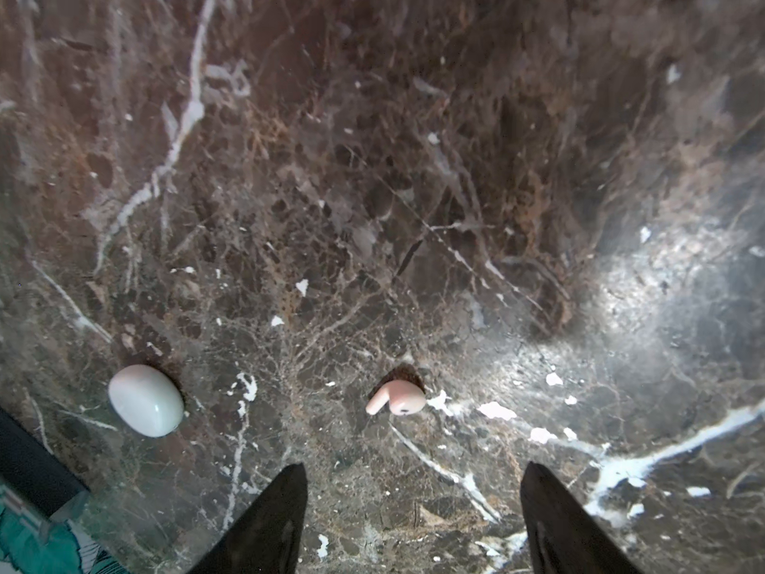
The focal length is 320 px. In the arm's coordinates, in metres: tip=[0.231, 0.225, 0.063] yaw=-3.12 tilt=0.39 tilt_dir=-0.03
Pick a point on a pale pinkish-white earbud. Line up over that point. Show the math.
Pale pinkish-white earbud: at (401, 393)
Going straight down, the gripper lands at: (453, 372)
Error right in the image ≈ -0.022 m
Error up in the image ≈ -0.015 m
Image right, in the arm's axes = (cos(yaw), sin(yaw)) = (cos(-3.12), sin(-3.12)) = (-1.000, -0.022)
Image up, in the arm's axes = (-sin(yaw), cos(yaw)) = (0.022, -1.000)
Move = error right * image right + error up * image up = -0.022 * (-1.000, -0.022) + (-0.015) * (0.022, -1.000) = (0.022, 0.015) m
Target = tip + move = (0.231, 0.225) + (0.022, 0.015) = (0.253, 0.240) m
Distance to move = sqrt(0.022^2 + 0.015^2) = 0.027 m
Lined up already (within 0.02 m)? 0.027 >= 0.02, so no
